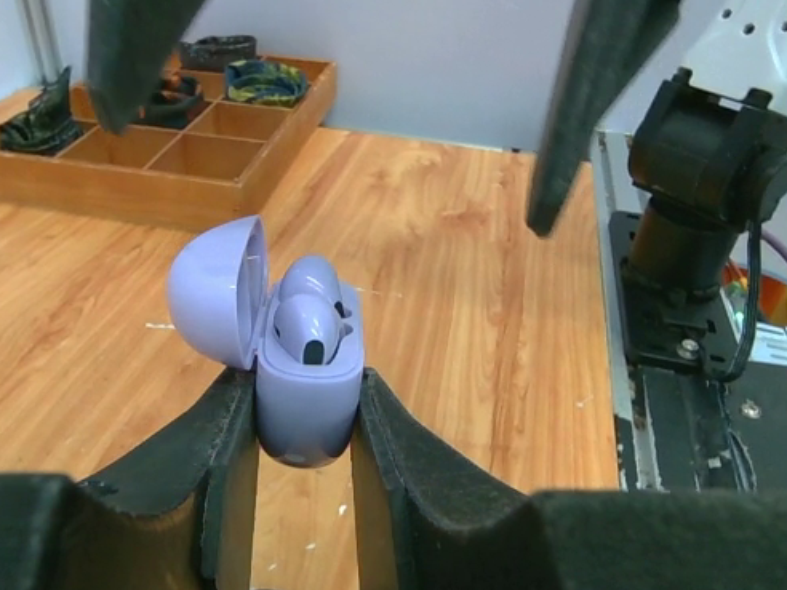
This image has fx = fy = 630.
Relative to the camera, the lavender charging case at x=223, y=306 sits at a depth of 11.0 cm.
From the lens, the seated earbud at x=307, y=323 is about 11.6 cm away.
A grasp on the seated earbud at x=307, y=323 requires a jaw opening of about 1.3 cm.
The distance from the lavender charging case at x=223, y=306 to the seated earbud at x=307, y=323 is 1.6 cm.
